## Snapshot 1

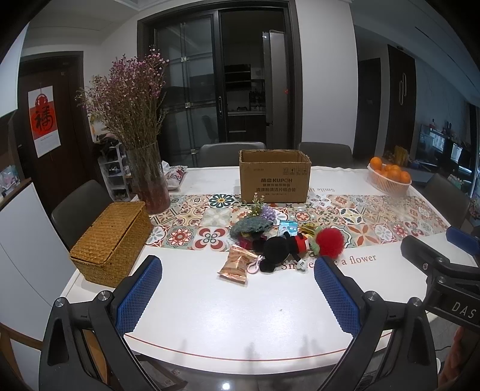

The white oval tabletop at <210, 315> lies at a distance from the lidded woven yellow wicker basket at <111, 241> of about 11 inches.
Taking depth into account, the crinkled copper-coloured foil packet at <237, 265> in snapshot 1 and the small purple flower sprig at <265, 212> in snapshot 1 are 7 inches apart.
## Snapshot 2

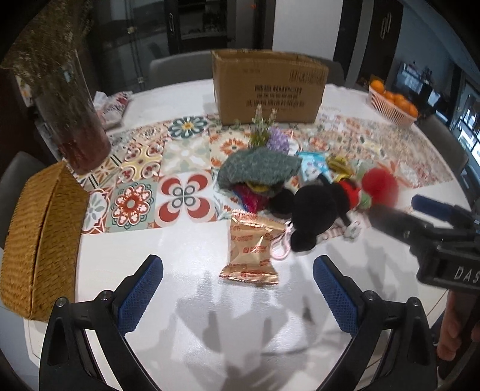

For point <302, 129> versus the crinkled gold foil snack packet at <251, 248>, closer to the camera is the crinkled gold foil snack packet at <251, 248>.
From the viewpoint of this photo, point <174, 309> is 7 inches away.
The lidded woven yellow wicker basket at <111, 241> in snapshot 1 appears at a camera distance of 14 inches.
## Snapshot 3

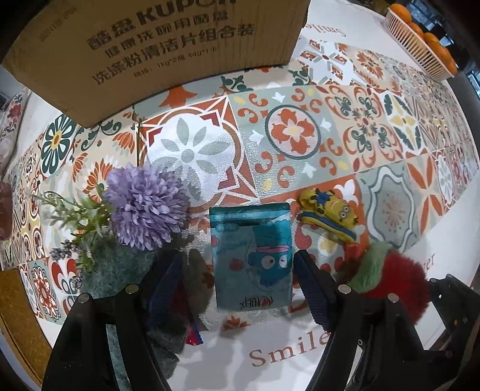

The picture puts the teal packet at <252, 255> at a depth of 4 inches.
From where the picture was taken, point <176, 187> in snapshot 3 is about 4 inches away.
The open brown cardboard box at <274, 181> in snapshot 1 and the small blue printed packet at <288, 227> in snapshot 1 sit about 7 inches from each other.
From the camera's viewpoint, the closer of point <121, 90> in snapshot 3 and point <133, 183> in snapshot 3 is point <133, 183> in snapshot 3.
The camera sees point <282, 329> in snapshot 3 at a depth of 5 inches.
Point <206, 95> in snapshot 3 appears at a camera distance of 6 inches.
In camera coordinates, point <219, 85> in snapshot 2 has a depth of 12 inches.
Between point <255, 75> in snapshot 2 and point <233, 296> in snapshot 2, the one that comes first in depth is point <233, 296> in snapshot 2.
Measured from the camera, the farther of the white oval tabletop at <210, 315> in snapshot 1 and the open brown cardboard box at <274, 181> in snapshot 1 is the open brown cardboard box.
